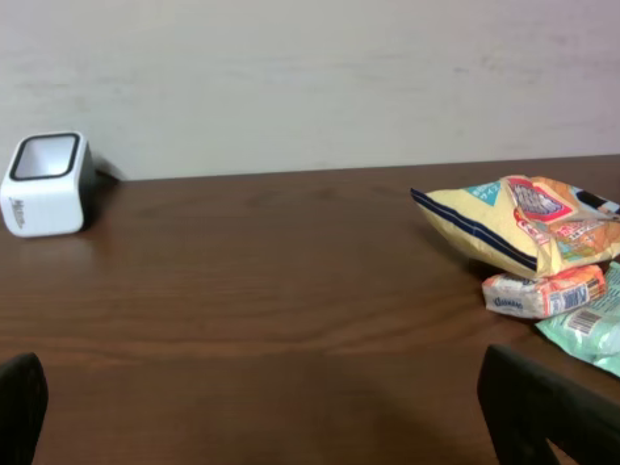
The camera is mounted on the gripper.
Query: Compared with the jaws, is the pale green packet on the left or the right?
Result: right
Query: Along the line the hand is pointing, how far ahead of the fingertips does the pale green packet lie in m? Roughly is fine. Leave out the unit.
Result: 0.17
